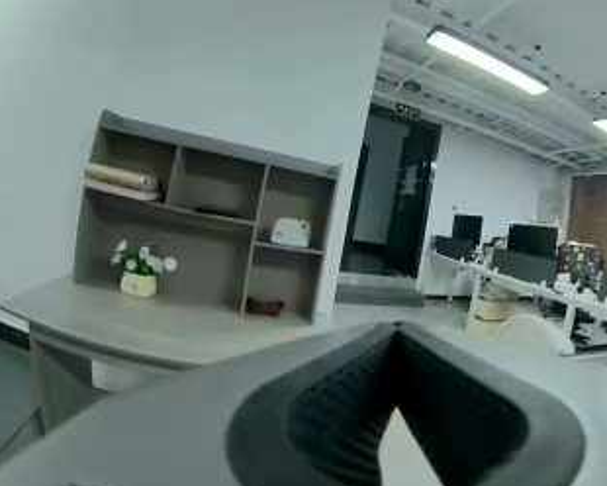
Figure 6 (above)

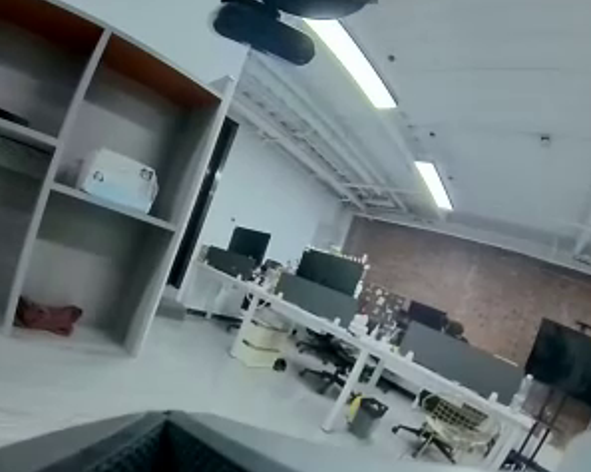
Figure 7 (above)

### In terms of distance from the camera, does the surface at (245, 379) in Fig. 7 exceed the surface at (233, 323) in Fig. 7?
No

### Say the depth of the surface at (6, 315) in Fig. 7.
1.0 ft

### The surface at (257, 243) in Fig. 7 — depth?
10.6 ft

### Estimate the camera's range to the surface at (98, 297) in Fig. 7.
1.7 ft

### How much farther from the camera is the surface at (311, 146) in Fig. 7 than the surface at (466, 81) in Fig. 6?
6.2 ft

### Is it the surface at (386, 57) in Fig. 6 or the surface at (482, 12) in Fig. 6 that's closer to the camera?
The surface at (482, 12) in Fig. 6

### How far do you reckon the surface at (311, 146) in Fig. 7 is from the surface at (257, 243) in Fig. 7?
6.0 ft

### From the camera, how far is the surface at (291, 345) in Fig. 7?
14.4 ft

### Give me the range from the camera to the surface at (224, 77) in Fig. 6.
3.3 ft

